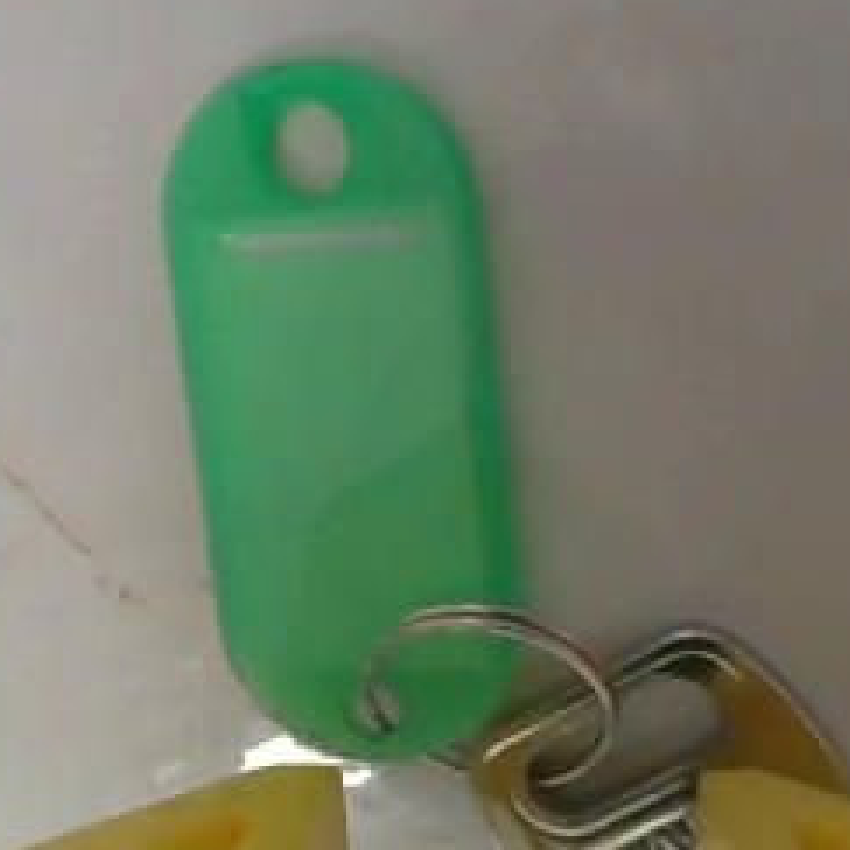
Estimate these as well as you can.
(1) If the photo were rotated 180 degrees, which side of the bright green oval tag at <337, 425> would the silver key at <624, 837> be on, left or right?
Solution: left
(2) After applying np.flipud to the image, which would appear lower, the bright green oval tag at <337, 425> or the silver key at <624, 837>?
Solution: the bright green oval tag
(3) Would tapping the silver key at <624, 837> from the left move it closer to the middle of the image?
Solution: no
